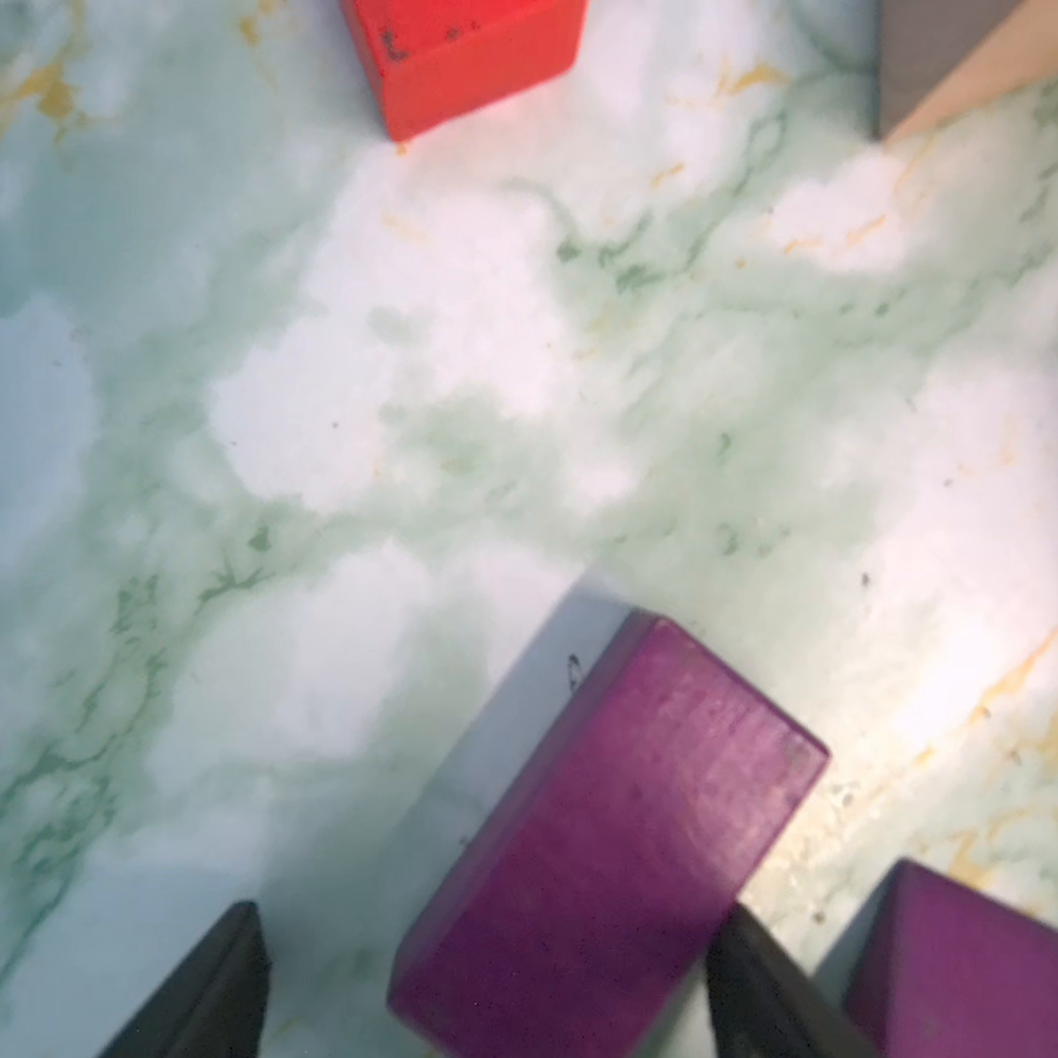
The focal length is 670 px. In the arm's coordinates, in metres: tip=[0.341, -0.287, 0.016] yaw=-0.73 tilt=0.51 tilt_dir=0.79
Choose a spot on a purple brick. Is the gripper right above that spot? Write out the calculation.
Purple brick: pixel (564, 929)
Where the gripper would land: (474, 936)
Gap right in the picture: about 0.012 m
Gap up in the picture: about 0.004 m
Picture right, in the arm's axes = (cos(yaw), sin(yaw)) = (cos(-0.73), sin(-0.73)) = (0.745, -0.667)
Picture up, in the arm's axes = (-sin(yaw), cos(yaw)) = (0.667, 0.745)
Move = gap right * picture right + gap up * picture up = 0.012 * (0.745, -0.667) + 0.004 * (0.667, 0.745) = (0.012, -0.005) m
New position = tip + move = (0.341, -0.287) + (0.012, -0.005) = (0.353, -0.292) m
Distance to move = sqrt(0.012^2 + (-0.005)^2) = 0.013 m
Lined up (within 0.02 m)? 0.013 < 0.02, so yes
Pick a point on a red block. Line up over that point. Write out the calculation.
Red block: pixel (452, 56)
Where the gripper would land: (474, 936)
Gap right in the picture: about -0.003 m
Gap up in the picture: about 0.113 m
Picture right, in the arm's axes = (cos(yaw), sin(yaw)) = (cos(-0.73), sin(-0.73)) = (0.745, -0.667)
Picture up, in the arm's axes = (-sin(yaw), cos(yaw)) = (0.667, 0.745)
Move = gap right * picture right + gap up * picture up = -0.003 * (0.745, -0.667) + 0.113 * (0.667, 0.745) = (0.073, 0.086) m
New position = tip + move = (0.341, -0.287) + (0.073, 0.086) = (0.414, -0.201) m
Distance to move = sqrt(0.073^2 + 0.086^2) = 0.113 m
Lined up already (within 0.02 m)? 0.113 >= 0.02, so no
